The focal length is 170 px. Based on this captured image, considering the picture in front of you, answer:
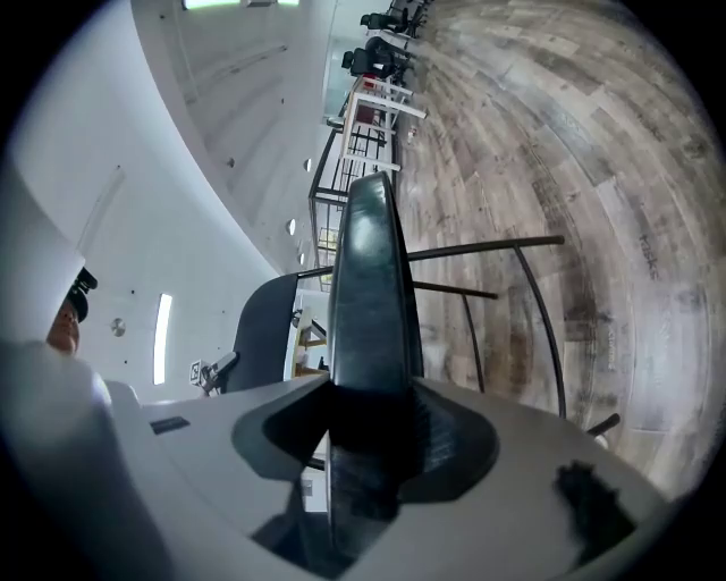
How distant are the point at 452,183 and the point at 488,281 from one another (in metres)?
0.659

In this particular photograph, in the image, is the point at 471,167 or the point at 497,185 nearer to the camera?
the point at 497,185

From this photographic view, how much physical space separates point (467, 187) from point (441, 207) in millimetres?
237

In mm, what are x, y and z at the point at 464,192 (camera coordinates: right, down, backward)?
(513, -522, -755)

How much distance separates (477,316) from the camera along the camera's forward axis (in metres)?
0.643

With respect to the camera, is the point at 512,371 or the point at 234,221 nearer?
the point at 512,371

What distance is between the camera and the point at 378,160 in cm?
173.8

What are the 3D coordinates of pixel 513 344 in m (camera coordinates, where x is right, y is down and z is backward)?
(0.494, 0.179, -0.459)

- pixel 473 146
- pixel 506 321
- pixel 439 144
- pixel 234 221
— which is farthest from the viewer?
pixel 234 221

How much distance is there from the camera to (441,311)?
0.882 m

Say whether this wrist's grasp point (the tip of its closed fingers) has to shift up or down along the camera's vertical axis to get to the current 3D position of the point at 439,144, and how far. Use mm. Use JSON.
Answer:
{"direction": "up", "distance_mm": 1144}

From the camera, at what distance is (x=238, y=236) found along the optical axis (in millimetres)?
2465

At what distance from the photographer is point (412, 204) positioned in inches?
55.30

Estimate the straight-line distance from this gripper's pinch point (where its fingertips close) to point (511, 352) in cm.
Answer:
63.0

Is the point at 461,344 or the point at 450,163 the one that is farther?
the point at 450,163

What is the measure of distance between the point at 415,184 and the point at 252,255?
3549mm

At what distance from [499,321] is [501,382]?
0.222 meters

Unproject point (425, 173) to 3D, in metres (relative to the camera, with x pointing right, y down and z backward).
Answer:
(0.476, -0.959, -1.182)

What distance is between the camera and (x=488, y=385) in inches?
20.43

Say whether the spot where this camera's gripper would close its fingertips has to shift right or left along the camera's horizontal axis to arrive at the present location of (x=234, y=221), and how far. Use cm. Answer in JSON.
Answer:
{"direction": "left", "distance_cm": 194.4}

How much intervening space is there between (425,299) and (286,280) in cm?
85.8

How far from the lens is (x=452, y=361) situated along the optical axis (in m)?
0.747

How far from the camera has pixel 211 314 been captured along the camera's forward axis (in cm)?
332.3

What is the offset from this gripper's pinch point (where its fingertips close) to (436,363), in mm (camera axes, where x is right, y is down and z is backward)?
(387, 346, -757)

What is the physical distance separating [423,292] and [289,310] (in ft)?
2.912

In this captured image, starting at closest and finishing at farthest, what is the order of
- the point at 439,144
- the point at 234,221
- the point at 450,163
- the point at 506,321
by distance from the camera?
the point at 506,321
the point at 450,163
the point at 439,144
the point at 234,221

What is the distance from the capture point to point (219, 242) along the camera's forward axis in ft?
8.785
